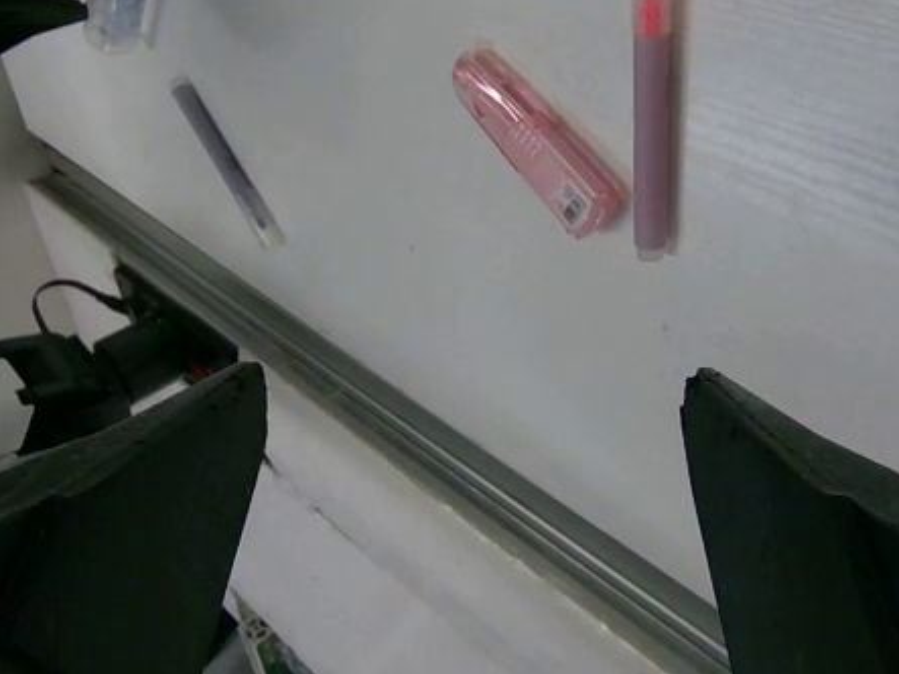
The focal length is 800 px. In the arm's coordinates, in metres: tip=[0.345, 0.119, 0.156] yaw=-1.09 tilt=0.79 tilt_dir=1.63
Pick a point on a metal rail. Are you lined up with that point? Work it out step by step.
Metal rail: pixel (406, 431)
Going straight down, the gripper lands at: (806, 156)
Gap right in the image ~ -0.209 m
Gap up in the image ~ -0.250 m
Image right, in the arm's axes = (cos(yaw), sin(yaw)) = (cos(-1.09), sin(-1.09)) = (0.462, -0.887)
Image up, in the arm's axes = (-sin(yaw), cos(yaw)) = (0.887, 0.462)
Move = gap right * image right + gap up * image up = -0.209 * (0.462, -0.887) + (-0.250) * (0.887, 0.462) = (-0.318, 0.070) m
New position = tip + move = (0.345, 0.119) + (-0.318, 0.070) = (0.027, 0.189) m
Distance to move = sqrt((-0.318)**2 + 0.070**2) = 0.326 m
Lined up (within 0.02 m)? 0.326 >= 0.02, so no
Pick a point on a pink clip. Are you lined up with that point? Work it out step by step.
Pink clip: pixel (536, 145)
Going straight down, the gripper lands at: (806, 156)
Gap right in the image ~ -0.096 m
Gap up in the image ~ -0.021 m
Image right, in the arm's axes = (cos(yaw), sin(yaw)) = (cos(-1.09), sin(-1.09)) = (0.462, -0.887)
Image up, in the arm's axes = (-sin(yaw), cos(yaw)) = (0.887, 0.462)
Move = gap right * image right + gap up * image up = -0.096 * (0.462, -0.887) + (-0.021) * (0.887, 0.462) = (-0.063, 0.075) m
New position = tip + move = (0.345, 0.119) + (-0.063, 0.075) = (0.282, 0.194) m
Distance to move = sqrt((-0.063)**2 + 0.075**2) = 0.098 m
Lined up (within 0.02 m)? 0.098 >= 0.02, so no
